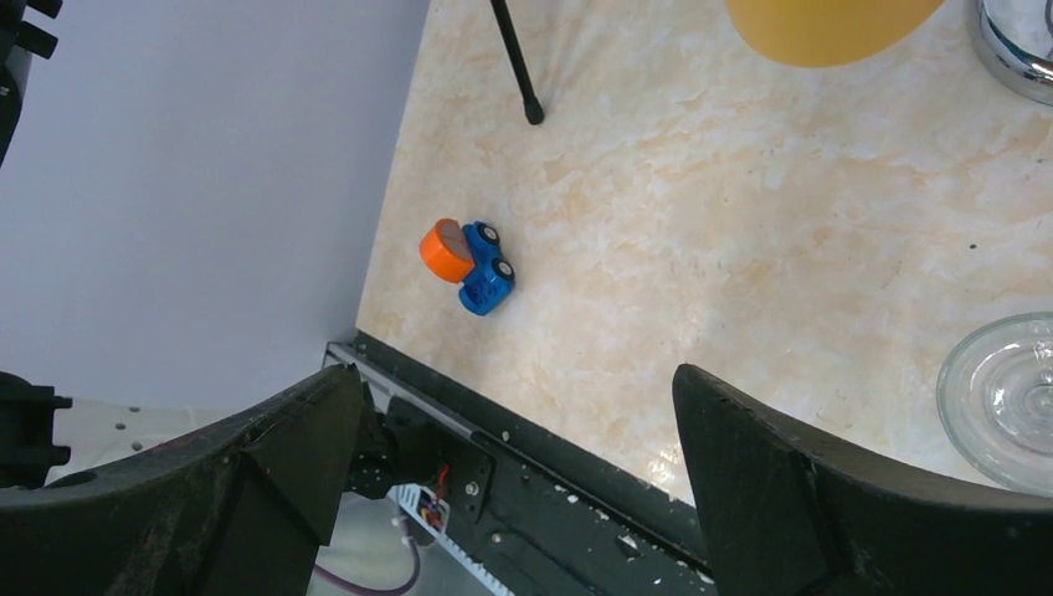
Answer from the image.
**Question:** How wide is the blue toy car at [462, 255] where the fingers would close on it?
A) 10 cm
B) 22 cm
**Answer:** A)

